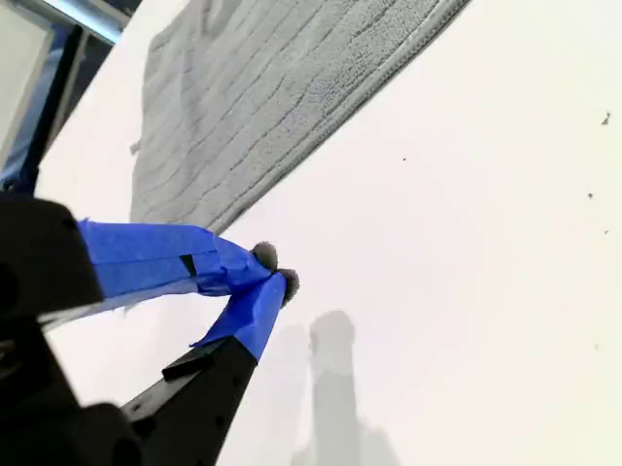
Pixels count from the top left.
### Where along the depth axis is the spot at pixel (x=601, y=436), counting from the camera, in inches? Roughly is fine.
4 inches.

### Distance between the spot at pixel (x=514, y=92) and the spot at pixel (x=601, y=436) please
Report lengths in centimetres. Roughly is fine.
9 centimetres.

